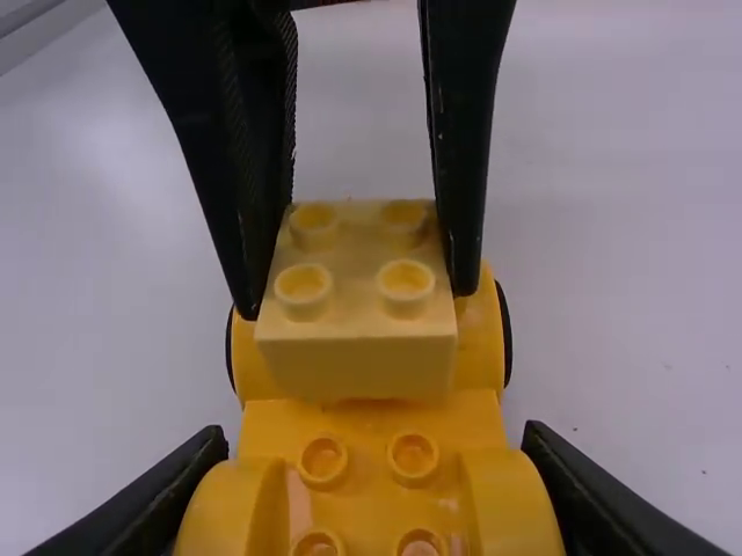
### In the image from the wrist camera, what shift lines the gripper up on the pale block seen at 357,279? A rough figure will do.
Left: 0.00 metres; up: 0.04 metres

